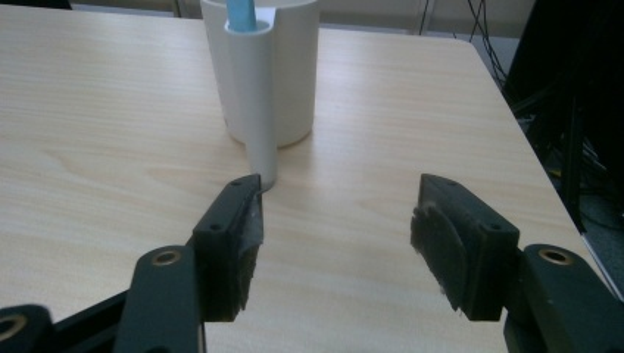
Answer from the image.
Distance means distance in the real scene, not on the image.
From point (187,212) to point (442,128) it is 20.9 cm.
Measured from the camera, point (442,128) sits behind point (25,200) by 7.1 cm.
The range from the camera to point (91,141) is 24.5 cm.
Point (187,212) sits 19.3 cm from the camera.
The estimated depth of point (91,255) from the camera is 17.0 cm.
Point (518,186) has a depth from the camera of 21.9 cm.
